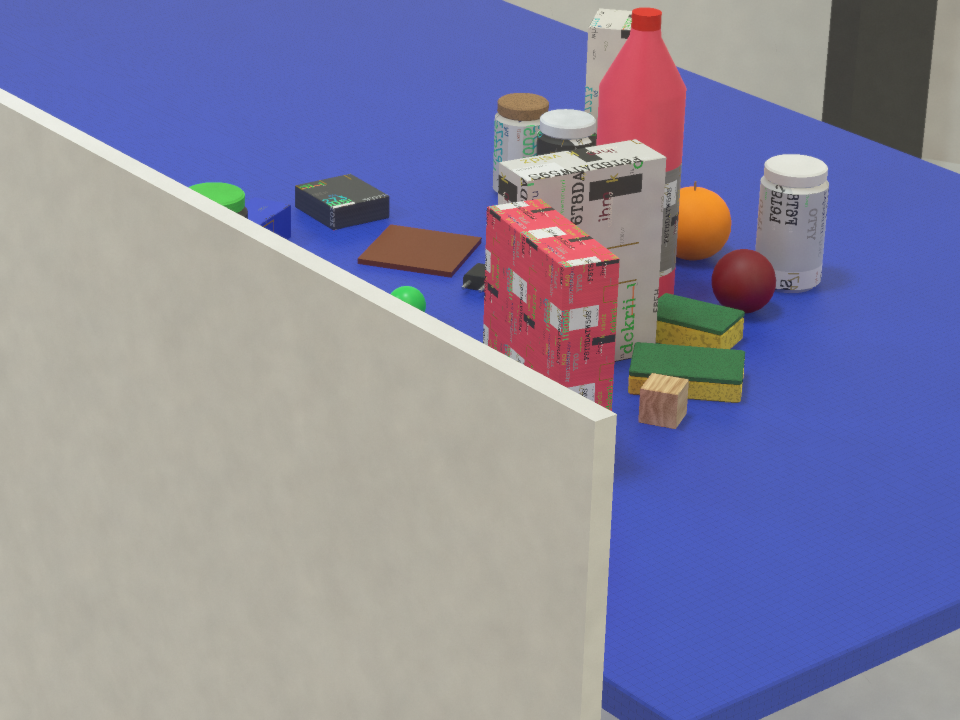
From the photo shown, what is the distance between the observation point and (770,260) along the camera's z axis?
8.988 feet

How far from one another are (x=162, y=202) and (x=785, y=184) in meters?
0.79

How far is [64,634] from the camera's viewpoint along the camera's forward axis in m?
2.52

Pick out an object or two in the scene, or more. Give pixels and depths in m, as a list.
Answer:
- box [551, 297]: 2.304 m

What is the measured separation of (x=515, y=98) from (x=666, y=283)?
379mm

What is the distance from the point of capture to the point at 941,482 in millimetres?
2362

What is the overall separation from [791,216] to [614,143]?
0.856 ft

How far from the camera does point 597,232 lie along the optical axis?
2.51 meters

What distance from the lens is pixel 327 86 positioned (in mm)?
3329

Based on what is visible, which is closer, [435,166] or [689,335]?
[689,335]

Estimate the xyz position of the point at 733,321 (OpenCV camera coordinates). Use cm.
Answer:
(25.3, -3.8, 260.5)

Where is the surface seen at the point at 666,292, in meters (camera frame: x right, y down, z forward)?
(0.193, -0.070, 2.697)

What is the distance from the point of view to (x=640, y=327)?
258.1 cm

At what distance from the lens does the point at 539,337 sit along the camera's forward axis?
2340 mm

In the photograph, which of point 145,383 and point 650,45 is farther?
point 650,45

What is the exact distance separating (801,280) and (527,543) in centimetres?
93.5

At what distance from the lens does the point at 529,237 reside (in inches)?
91.82
